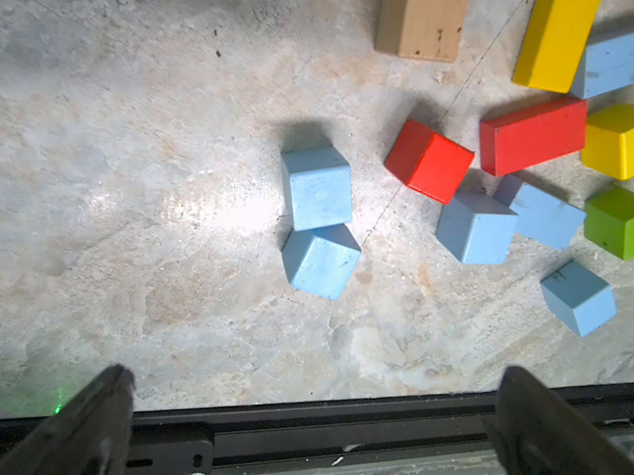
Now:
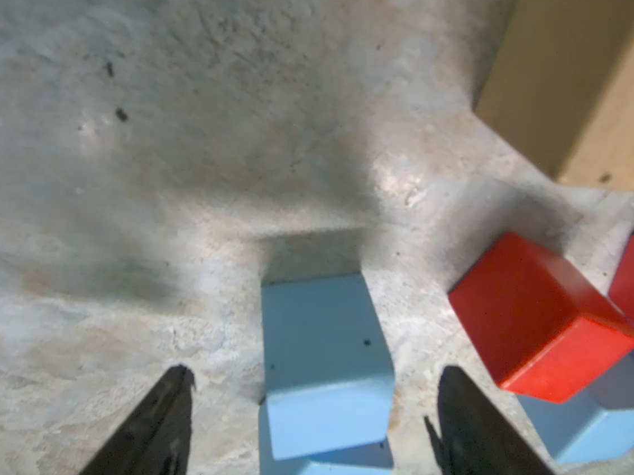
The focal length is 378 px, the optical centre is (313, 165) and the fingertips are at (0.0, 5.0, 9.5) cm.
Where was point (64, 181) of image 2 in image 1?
[191, 86]
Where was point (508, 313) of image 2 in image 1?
[408, 151]
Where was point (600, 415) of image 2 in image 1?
[474, 218]
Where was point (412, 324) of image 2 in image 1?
[366, 187]
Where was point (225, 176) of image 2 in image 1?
[262, 85]
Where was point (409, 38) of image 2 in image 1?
[339, 15]
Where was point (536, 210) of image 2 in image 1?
[421, 107]
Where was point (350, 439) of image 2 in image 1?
[333, 217]
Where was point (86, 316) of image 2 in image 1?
[190, 173]
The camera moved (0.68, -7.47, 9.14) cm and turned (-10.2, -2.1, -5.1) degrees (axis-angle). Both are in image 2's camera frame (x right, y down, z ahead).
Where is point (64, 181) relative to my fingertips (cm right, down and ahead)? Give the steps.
Match in image 1: (191, 86)
Lens distortion: small
Corrected for the turn = (191, 86) rotated by (10.2, 2.1, 5.1) degrees = (210, 3)
Disparity in y = 3 - 181 = -178 px
Pixels from centre = 3 - 165 = -162 px
Depth = (focal length * move down - pixels from centre * move ahead) / disparity = (378 * (-7.47) - (-162) * 9.14) / (-178) = (-2823.66 - (-1480.68)) / (-178) = -1342.98 / (-178) = 7.5 cm
Right of the camera = (x - centre x) * depth / focal length = (64 - 313) * 7.5 / 378 = -4.9 cm
Down from the camera = (y - centre y) * depth / focal length = (181 - 165) * 7.5 / 378 = 0.3 cm
Offset = (right, down, depth) - fingertips = (-4.9, 0.3, 7.5) - (0.0, 5.0, 9.5) = (-4.9, -4.7, -2.0) cm
Between the fingers? no
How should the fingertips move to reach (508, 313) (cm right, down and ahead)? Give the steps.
Match in image 1: (408, 151)
Lens distortion: small
Corrected for the turn = (408, 151) rotated by (10.2, 2.1, 5.1) degrees = (429, 92)
Disparity in y = 92 - 313 = -221 px
Pixels from centre = 92 - 165 = -73 px
Depth = (focal length * move down - pixels from centre * move ahead) / disparity = (378 * (-7.47) - (-73) * 9.14) / (-221) = (-2823.66 - (-667.22)) / (-221) = -2156.44 / (-221) = 9.8 cm
Right of the camera ≈ 5.0 cm
Down from the camera ≈ 3.6 cm
Offset = (right, down, depth) - fingertips = (5.0, 3.6, 9.8) - (0.0, 5.0, 9.5) = (5.0, -1.4, 0.3) cm
Between the fingers? no
